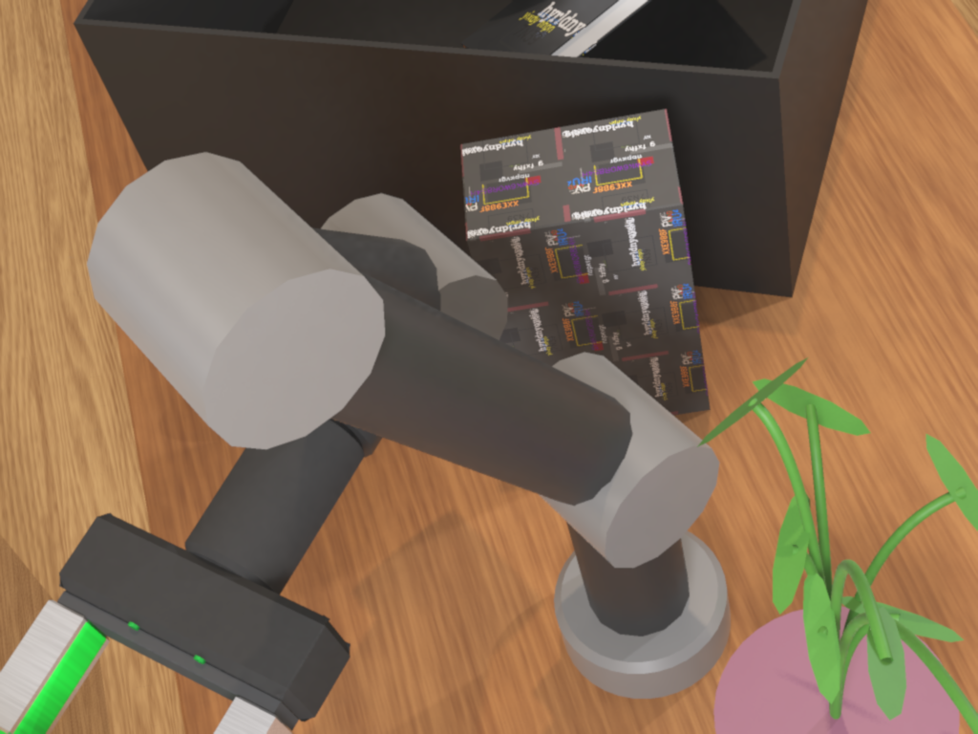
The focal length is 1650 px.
closer to viewer the box at (591, 249) vs the point at (276, 120): The box at (591, 249).
range to the point at (634, 90): 83.9cm.
distance from camera to the point at (841, 411): 59.7cm.
distance camera to the point at (664, 384): 87.9cm.
the point at (349, 176) camera distance: 96.8cm.
the point at (469, 505) depth estimate: 89.2cm.
